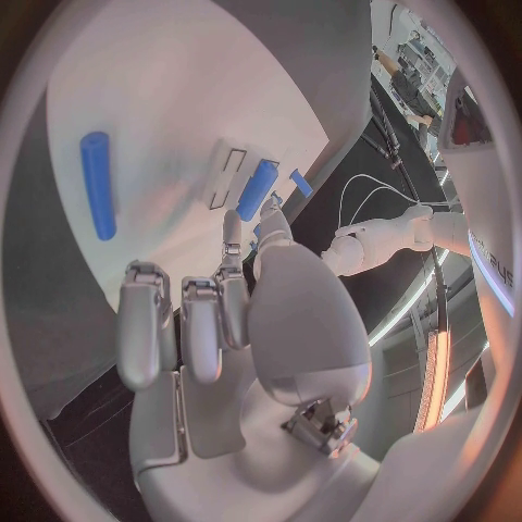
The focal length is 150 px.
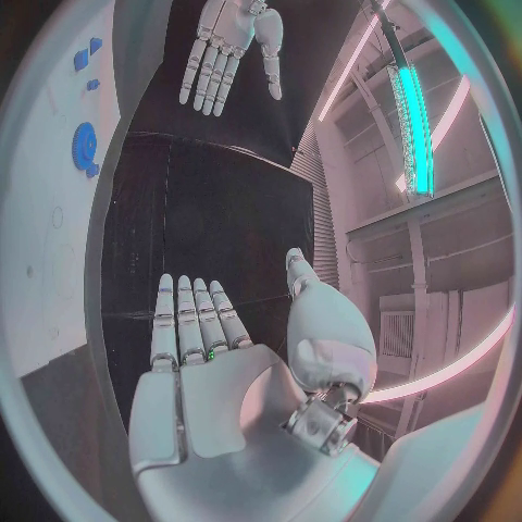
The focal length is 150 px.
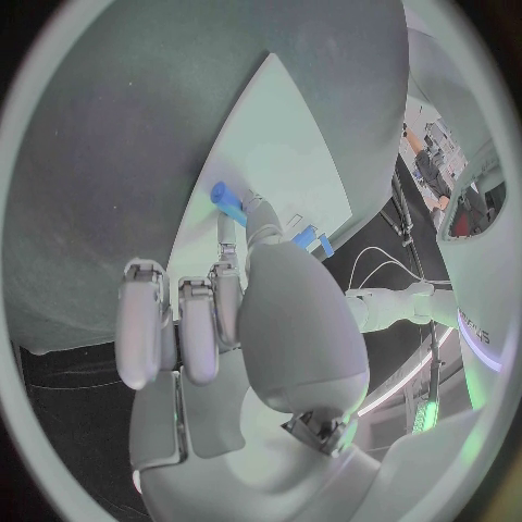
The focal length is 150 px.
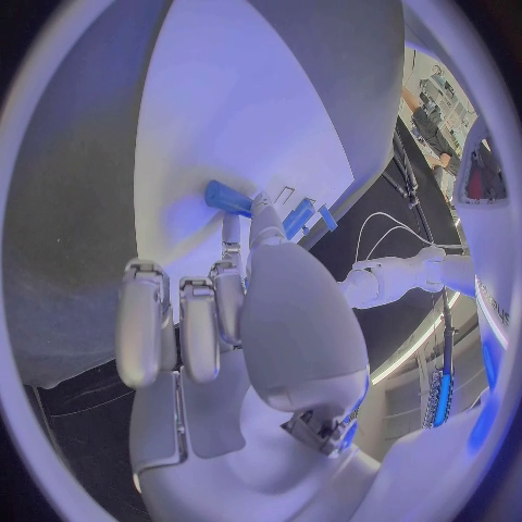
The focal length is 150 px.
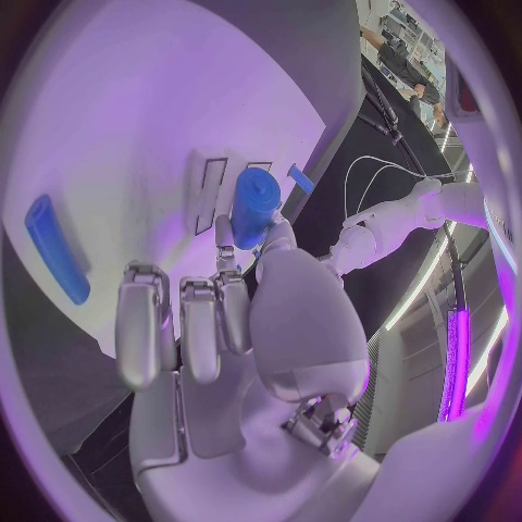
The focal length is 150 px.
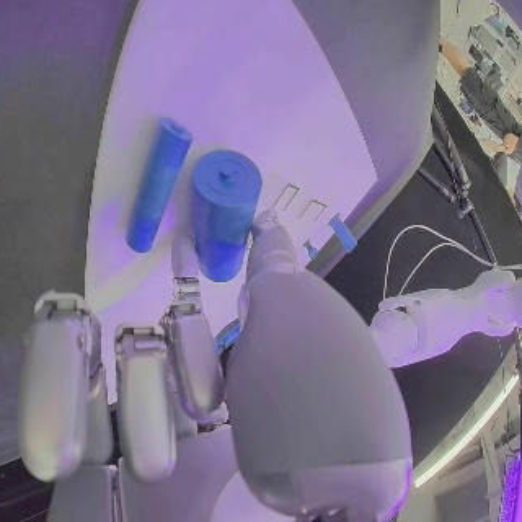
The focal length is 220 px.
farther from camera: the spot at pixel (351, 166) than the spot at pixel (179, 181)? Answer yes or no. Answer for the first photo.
Yes

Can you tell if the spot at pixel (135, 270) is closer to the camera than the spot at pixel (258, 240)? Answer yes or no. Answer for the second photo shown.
Yes

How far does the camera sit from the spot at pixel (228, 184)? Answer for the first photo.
Roughly 129 mm.

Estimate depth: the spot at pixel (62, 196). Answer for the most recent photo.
65 mm, roughly.

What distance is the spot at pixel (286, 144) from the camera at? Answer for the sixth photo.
The depth is 139 mm.

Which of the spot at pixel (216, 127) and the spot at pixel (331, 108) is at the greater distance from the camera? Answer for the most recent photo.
The spot at pixel (331, 108) is farther.

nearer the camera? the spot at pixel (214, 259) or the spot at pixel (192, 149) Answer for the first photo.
The spot at pixel (192, 149) is closer.

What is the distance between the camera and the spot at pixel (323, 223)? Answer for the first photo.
It's roughly 641 mm from the lens.

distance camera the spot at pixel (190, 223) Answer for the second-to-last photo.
The depth is 109 mm.

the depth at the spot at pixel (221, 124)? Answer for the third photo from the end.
About 64 mm from the camera.

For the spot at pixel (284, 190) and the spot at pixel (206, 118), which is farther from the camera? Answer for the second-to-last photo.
I'd go with the spot at pixel (284, 190).

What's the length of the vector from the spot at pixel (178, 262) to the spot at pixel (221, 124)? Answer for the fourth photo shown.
Somewhere around 112 mm.

